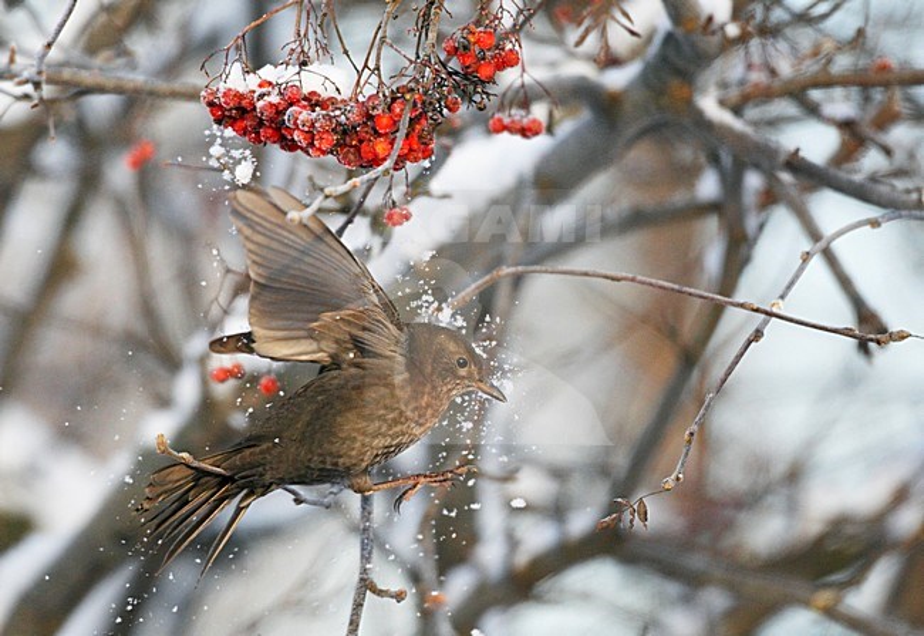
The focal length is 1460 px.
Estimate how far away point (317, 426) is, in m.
0.936
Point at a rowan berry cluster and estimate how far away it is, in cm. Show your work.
Location: (330, 120)
Edge pixels: (205, 106), (432, 131)
Size in the image = sqrt((432 - 205)^2 + (131 - 106)^2) = 228 px
Real size: about 14.0 cm
Distance from the camera = focal length * real size / size in the image = 1460 * 14.0 / 228 = 89.6 cm
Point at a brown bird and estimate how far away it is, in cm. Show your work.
Location: (331, 406)
Edge pixels: (203, 571), (374, 281)
Size in the image = sqrt((374 - 203)^2 + (571 - 281)^2) = 337 px
Real size: about 21.4 cm
Distance from the camera = focal length * real size / size in the image = 1460 * 21.4 / 337 = 92.7 cm
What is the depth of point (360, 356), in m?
0.920
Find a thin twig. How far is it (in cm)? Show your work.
Location: (691, 293)
Edge pixels: (452, 298), (909, 332)
Size in the image = sqrt((909 - 452)^2 + (332 - 298)^2) = 458 px
Real size: about 30.0 cm
Distance from the camera = focal length * real size / size in the image = 1460 * 30.0 / 458 = 95.6 cm
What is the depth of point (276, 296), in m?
0.891
